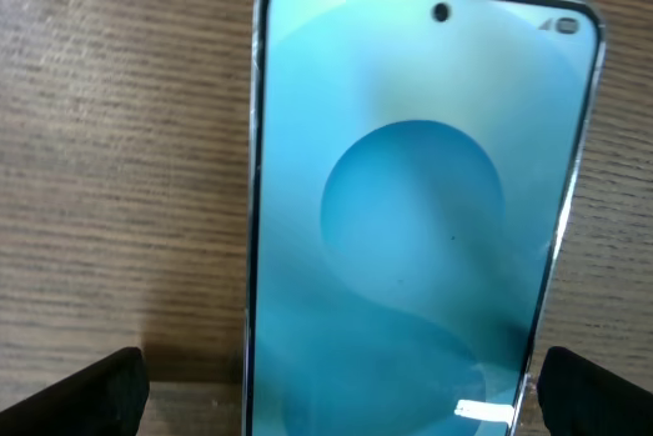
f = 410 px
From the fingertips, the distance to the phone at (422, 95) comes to 6.4 cm.
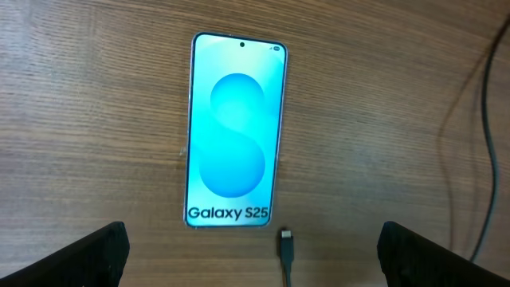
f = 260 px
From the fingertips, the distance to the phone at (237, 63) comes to 13.2 cm.
